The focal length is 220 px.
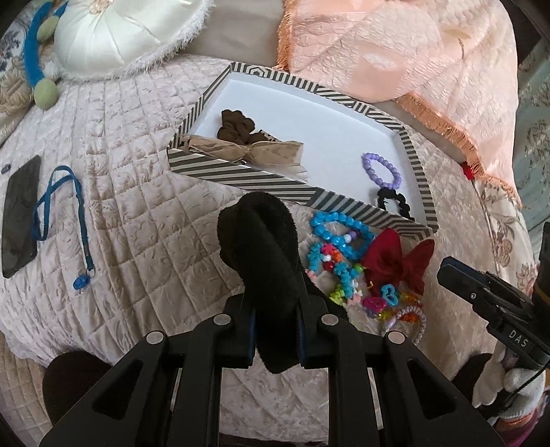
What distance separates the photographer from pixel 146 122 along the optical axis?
0.23m

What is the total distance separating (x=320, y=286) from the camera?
19.1 centimetres

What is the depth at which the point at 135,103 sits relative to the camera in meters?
0.24

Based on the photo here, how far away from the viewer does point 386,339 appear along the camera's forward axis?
6.4 centimetres

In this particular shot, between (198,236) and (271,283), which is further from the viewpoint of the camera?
(198,236)

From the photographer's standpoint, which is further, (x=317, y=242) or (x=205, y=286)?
(x=317, y=242)

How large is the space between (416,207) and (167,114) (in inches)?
14.80

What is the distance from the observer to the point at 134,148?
0.21 metres

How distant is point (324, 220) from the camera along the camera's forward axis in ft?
0.73

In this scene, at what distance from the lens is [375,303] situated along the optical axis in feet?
0.60

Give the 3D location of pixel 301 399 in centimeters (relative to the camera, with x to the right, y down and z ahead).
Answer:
(2.3, 15.0, 14.3)

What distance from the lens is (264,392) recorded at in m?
0.14

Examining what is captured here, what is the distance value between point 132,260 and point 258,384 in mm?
147

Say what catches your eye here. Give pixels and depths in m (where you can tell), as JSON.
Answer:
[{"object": "purple bead bracelet", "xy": [382, 170]}, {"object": "blue lanyard", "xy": [46, 208]}, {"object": "black scrunchie", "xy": [394, 202], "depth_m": 0.273}, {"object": "red bow", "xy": [398, 261], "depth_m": 0.202}, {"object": "brown scrunchie", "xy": [237, 127], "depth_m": 0.227}, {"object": "thick black fabric band", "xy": [259, 250]}]

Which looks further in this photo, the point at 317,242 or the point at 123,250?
the point at 317,242

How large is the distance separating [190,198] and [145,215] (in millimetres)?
47

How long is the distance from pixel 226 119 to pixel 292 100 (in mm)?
150

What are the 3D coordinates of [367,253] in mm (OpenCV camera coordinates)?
(86, 28, 191)
